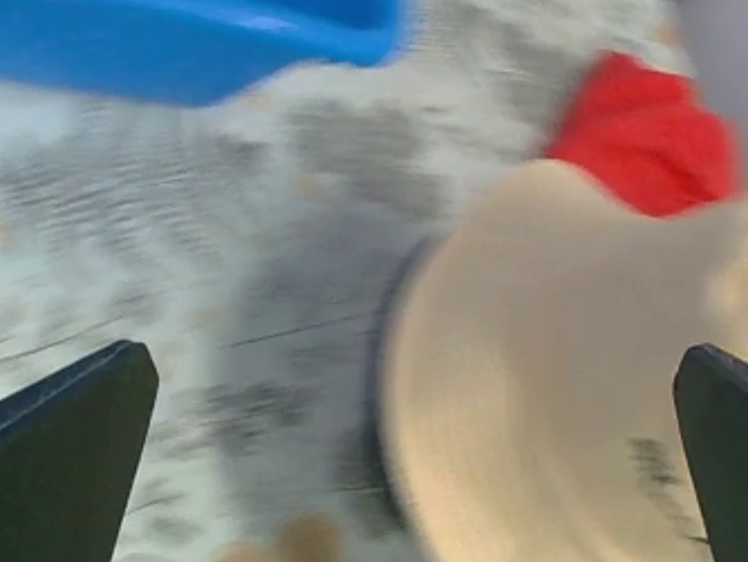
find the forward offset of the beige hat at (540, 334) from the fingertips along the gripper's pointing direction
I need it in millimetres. Moving straight along its axis, the tool tip reaches the level of the beige hat at (540, 334) after 120 millimeters.
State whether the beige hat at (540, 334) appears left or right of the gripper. To bring the tool in line with the beige hat at (540, 334), nudge it right.
